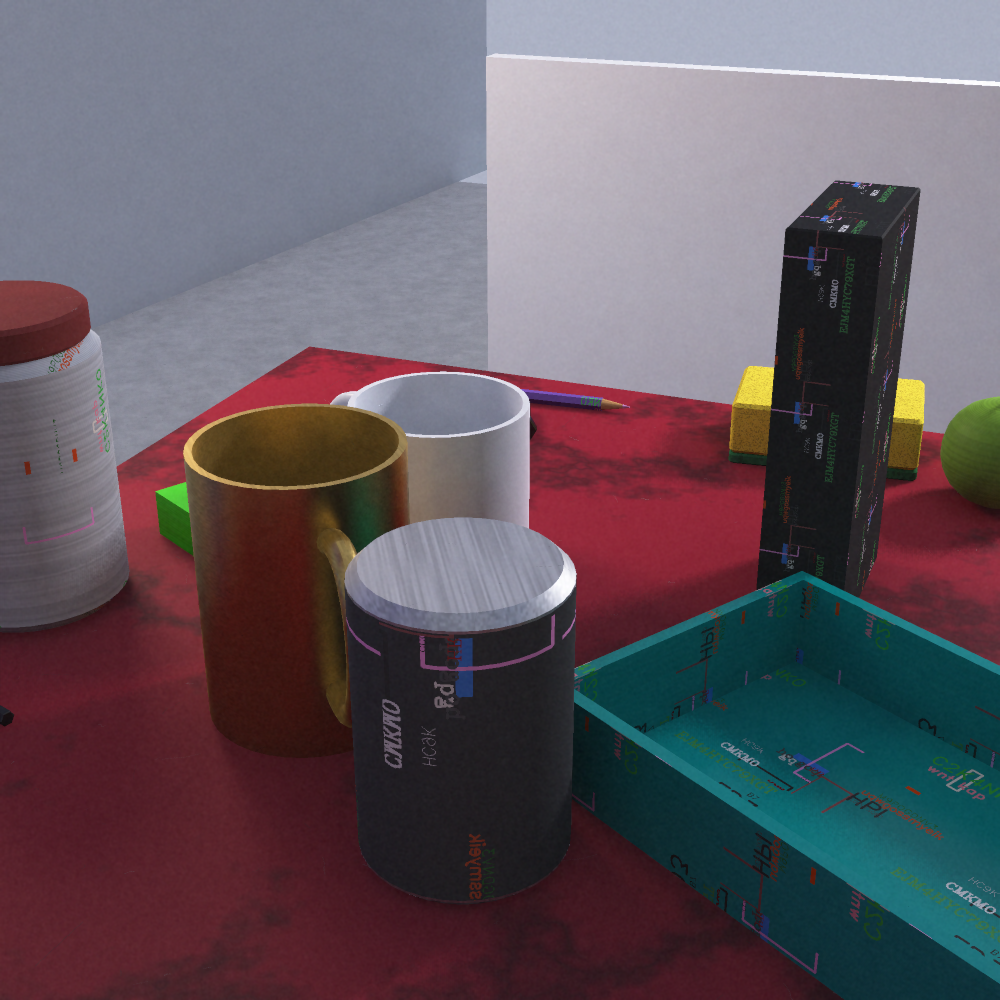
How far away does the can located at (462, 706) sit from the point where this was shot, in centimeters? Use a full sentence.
The z-distance from the camera to the can located at (462, 706) is 44.4 centimetres.
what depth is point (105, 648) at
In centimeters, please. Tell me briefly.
Point (105, 648) lies at roughly 63.1 centimetres from the camera.
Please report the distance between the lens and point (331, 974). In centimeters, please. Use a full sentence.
From the viewpoint of this photo, point (331, 974) is 45.3 centimetres away.
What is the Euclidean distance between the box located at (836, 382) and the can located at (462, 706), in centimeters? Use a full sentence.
A string stretched from the box located at (836, 382) to the can located at (462, 706) would measure 23.0 centimetres.
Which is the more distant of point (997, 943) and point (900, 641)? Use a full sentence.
Between point (997, 943) and point (900, 641), the greater distance from the camera belongs to point (900, 641).
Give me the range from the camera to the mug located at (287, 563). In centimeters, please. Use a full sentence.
By my estimate, the mug located at (287, 563) is 52.2 centimetres from the camera.
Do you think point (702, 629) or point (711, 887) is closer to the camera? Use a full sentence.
Comparing point (702, 629) and point (711, 887), the smaller distance from the camera belongs to point (711, 887).
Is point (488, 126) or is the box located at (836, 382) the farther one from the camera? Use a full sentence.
Depth comparison of point (488, 126) and the box located at (836, 382): the farther is point (488, 126).
